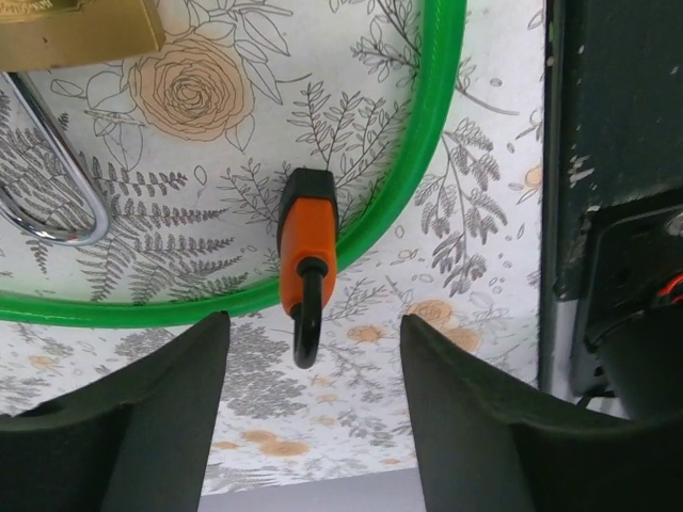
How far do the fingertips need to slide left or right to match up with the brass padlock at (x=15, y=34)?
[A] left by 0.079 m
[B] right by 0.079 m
[A] left by 0.079 m

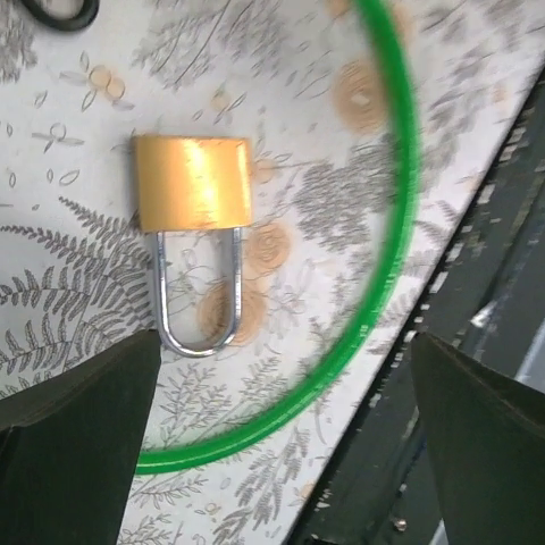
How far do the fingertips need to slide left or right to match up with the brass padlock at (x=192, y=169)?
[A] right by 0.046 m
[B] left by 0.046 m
[B] left by 0.046 m

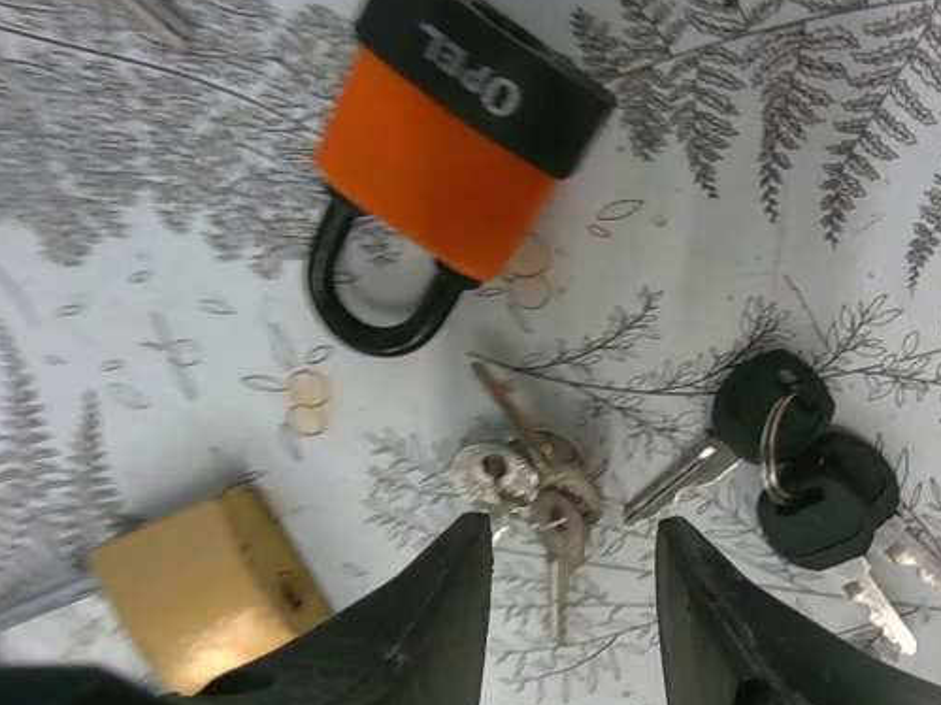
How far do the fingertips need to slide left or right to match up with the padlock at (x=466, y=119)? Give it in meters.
Left by 0.018 m.

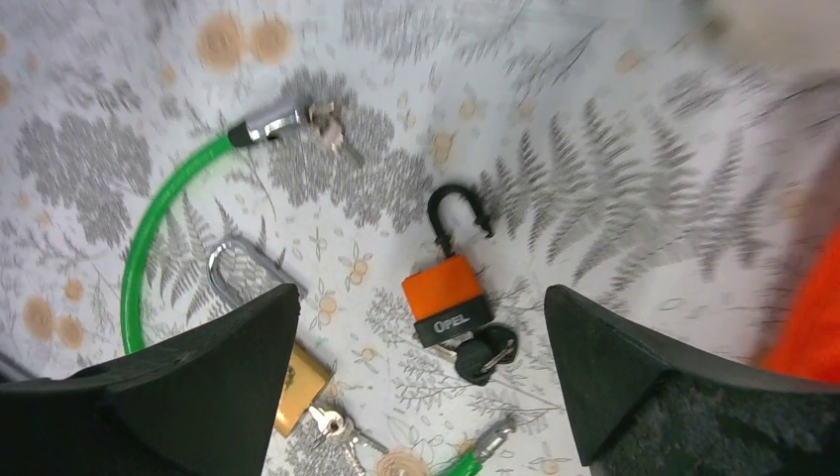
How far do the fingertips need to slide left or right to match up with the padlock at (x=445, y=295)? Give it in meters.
Right by 0.013 m.

